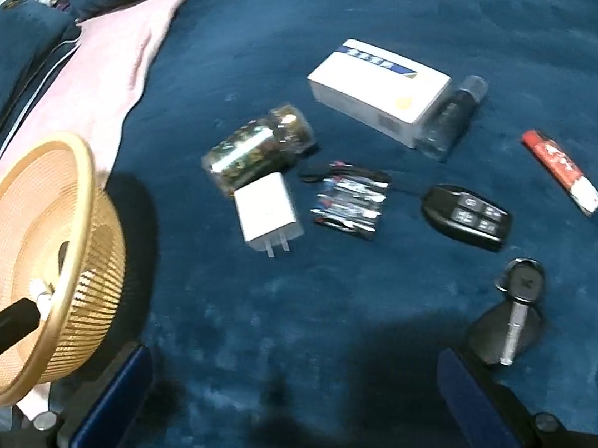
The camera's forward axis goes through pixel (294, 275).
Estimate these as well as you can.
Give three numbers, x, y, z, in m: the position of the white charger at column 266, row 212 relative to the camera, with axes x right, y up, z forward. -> (-0.018, 0.033, 0.250)
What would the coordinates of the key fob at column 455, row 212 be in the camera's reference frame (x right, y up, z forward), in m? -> (0.110, 0.030, 0.209)
